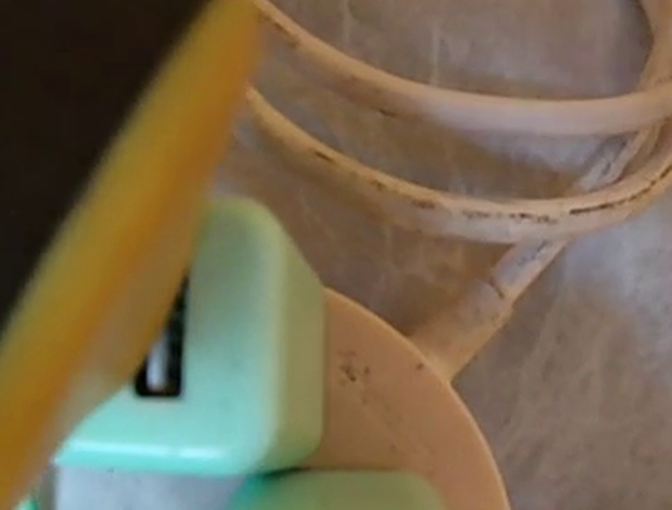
Question: Tell me if point <314, 166> is beyond 200 millimetres from the camera. Reply YES or NO.
Answer: NO

Question: What is the depth value of point <268, 446>? Roughly is fine.
Answer: 66 millimetres

Question: need distance point <608, 301> to point <268, 446>
Roughly is fine.
Answer: 108 millimetres

Question: How far from the camera would you say point <608, 301> is? Roughly is fine.
Answer: 154 millimetres

Question: Estimate depth: point <527, 173>. Roughly is fine.
Answer: 153 millimetres

Question: What is the distance between the camera and point <276, 116>? Roughly is fine.
Answer: 141 millimetres

Question: Quick check: how far is point <276, 116> from point <355, 48>? Roughly is fine.
Answer: 24 millimetres

Question: What's the camera's distance to point <549, 468>? Roughly is fine.
Answer: 150 millimetres

